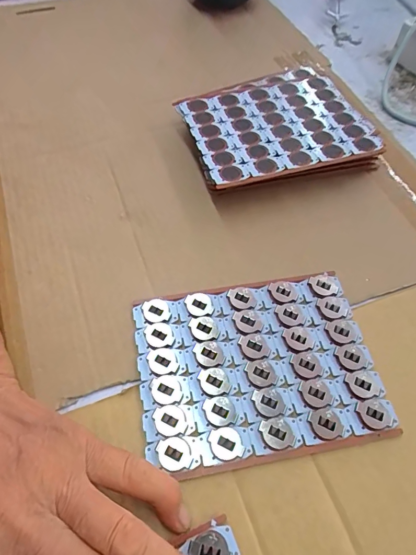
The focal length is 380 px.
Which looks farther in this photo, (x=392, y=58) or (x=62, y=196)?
(x=392, y=58)

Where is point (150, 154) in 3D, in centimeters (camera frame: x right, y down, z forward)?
(-5.3, -11.3, 34.9)

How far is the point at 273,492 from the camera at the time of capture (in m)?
0.21

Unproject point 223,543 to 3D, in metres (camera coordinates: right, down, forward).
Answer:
(0.008, 0.135, 0.192)

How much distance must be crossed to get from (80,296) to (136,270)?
4.3 centimetres

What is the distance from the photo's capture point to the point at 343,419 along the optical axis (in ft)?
0.75

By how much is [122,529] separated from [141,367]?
0.305 feet

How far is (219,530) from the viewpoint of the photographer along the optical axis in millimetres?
196

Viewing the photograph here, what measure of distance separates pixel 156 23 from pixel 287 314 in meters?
0.44

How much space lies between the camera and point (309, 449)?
0.717ft

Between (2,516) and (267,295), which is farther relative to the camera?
(267,295)

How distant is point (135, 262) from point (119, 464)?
5.68 inches

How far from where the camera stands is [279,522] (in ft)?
0.66

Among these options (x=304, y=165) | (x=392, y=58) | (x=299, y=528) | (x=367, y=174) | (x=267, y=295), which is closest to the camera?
(x=299, y=528)

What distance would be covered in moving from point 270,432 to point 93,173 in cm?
25.4

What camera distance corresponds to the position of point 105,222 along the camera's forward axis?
0.31m

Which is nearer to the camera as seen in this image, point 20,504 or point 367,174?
point 20,504

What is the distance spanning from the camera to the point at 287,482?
20.8cm

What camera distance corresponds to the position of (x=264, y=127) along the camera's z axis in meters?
0.33

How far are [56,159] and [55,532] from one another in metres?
0.29

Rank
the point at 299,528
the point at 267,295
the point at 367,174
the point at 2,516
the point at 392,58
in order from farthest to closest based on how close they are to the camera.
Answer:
the point at 392,58 > the point at 367,174 > the point at 267,295 > the point at 299,528 > the point at 2,516

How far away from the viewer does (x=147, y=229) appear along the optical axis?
0.986ft

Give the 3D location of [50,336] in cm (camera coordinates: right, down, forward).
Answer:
(-10.4, 3.9, 25.2)
